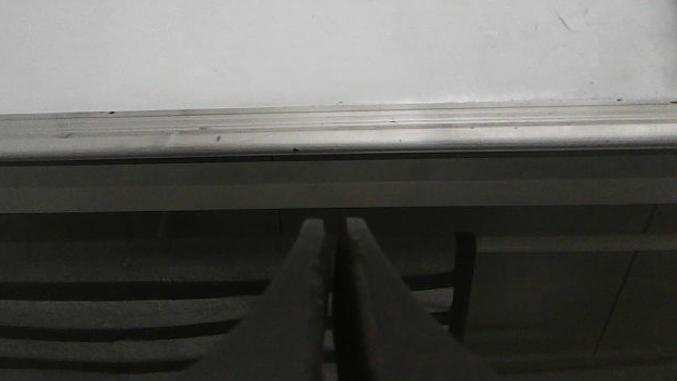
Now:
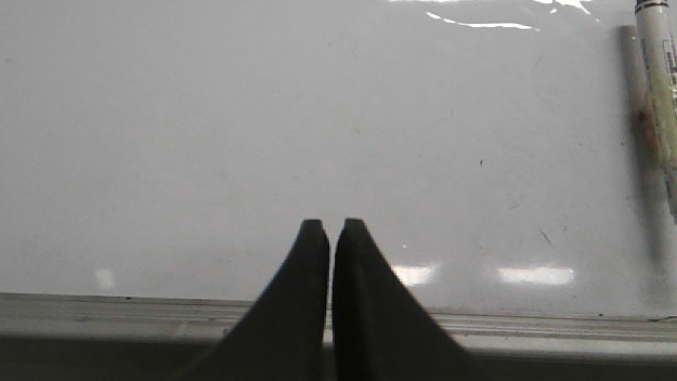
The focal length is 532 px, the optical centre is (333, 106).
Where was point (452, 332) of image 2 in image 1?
[457, 126]
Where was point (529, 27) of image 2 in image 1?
out of view
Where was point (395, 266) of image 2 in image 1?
[397, 65]
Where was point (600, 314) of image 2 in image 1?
[618, 99]
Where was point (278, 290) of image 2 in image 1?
on the gripper
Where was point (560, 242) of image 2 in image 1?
[580, 27]
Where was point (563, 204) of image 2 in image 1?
out of view
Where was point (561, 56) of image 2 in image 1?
out of view
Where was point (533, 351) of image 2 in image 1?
[544, 139]
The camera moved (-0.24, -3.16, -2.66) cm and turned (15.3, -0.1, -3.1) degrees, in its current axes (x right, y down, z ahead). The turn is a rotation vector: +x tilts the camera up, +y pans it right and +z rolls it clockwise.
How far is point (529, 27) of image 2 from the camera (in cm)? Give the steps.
Match in image 1: out of view, so can't triangulate
Estimated depth: about 29.2 cm
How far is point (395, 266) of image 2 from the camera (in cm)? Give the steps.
Match in image 1: (397, 65)
Lens distortion: small
Without the rotation = (397, 65) rotated by (-15.3, 0.1, 3.1) degrees = (397, 212)
Disparity in y = 212 - 266 = -54 px
Pixels from centre = 212 - 106 = 106 px
Depth = (focal length * move down - pixels from centre * move ahead) / disparity = (532 * (-3.16) - 106 * (-2.66)) / (-54) = (-1681.12 - (-281.96)) / (-54) = -1399.16 / (-54) = 25.9 cm
